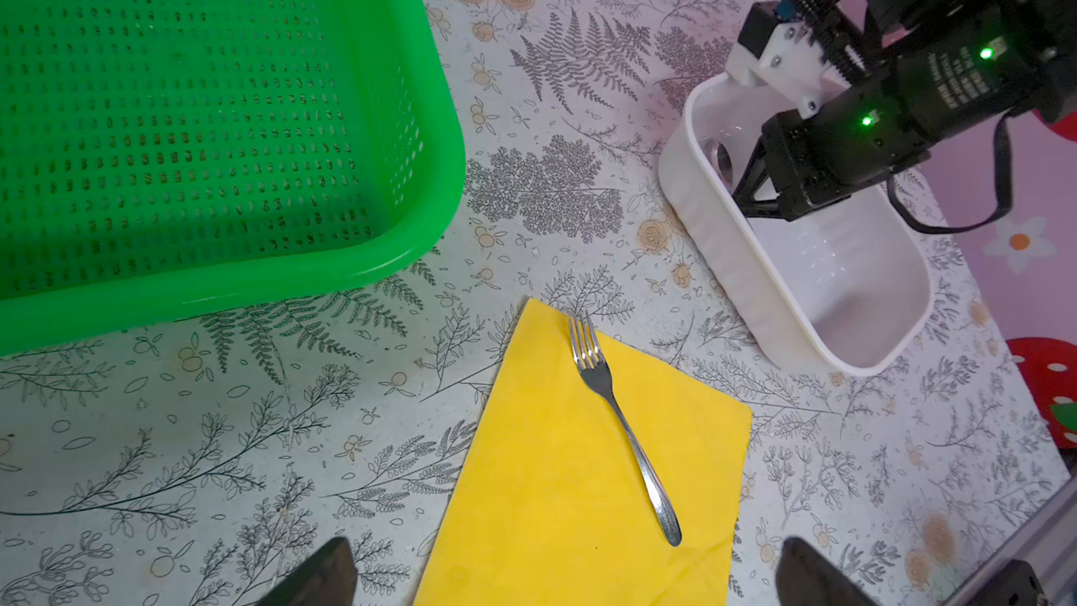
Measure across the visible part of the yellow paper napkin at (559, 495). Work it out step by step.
Real size: about 20.1 cm
Opposite edges: (465, 461), (730, 559)
Apparent size = sqrt((730 - 465)^2 + (559 - 461)^2) = 283 px
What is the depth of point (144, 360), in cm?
23.0
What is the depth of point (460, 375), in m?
0.28
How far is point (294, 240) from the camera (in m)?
0.27
